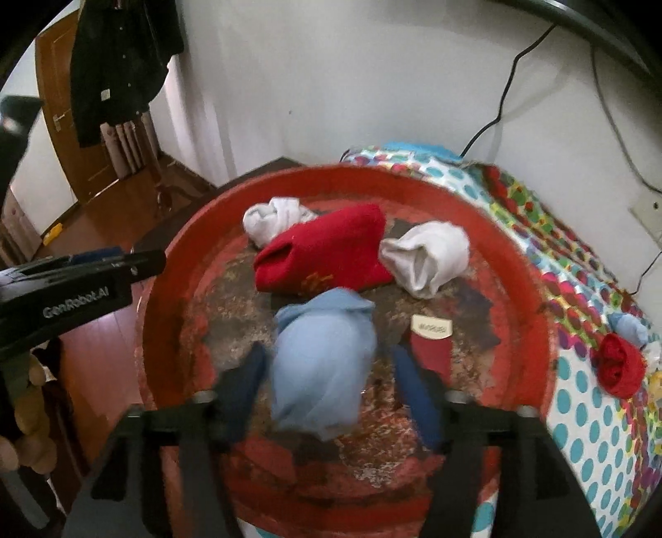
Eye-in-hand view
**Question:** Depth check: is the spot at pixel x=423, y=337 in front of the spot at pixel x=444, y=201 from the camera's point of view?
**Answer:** Yes.

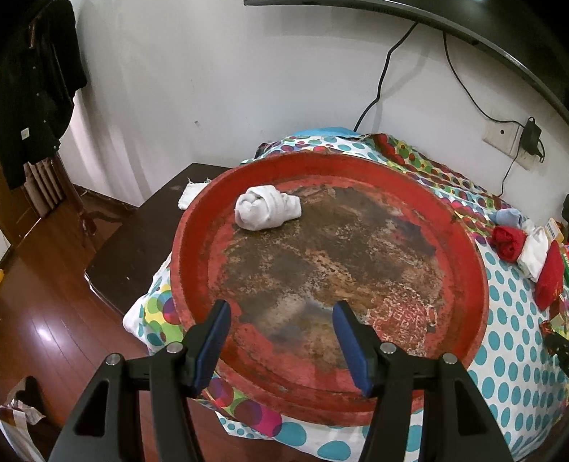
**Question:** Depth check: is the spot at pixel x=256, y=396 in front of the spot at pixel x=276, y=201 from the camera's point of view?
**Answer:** Yes.

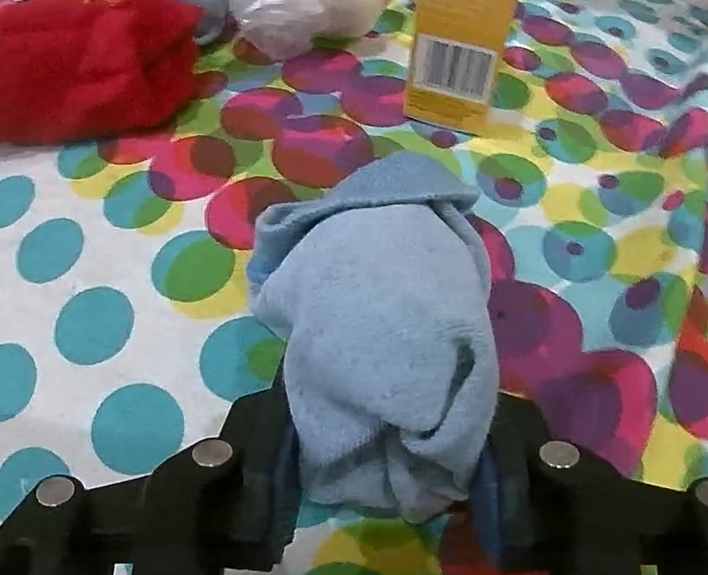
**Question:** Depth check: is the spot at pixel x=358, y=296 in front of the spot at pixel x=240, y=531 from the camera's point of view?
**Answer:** No.

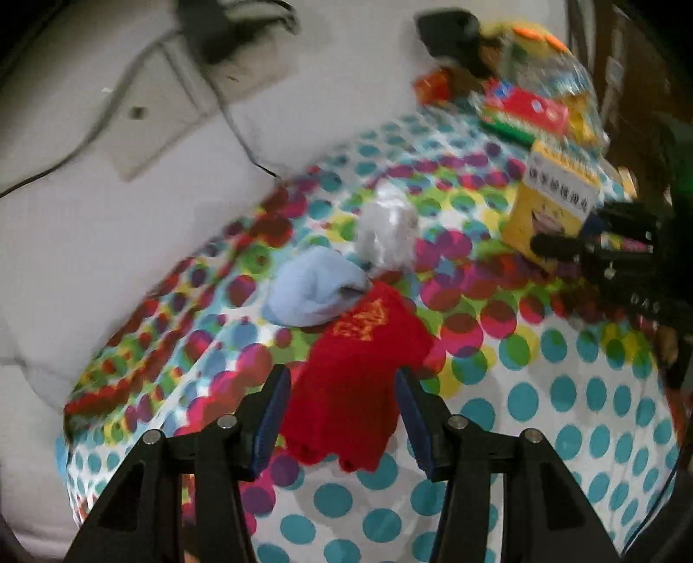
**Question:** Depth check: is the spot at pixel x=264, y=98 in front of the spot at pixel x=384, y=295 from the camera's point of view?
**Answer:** No.

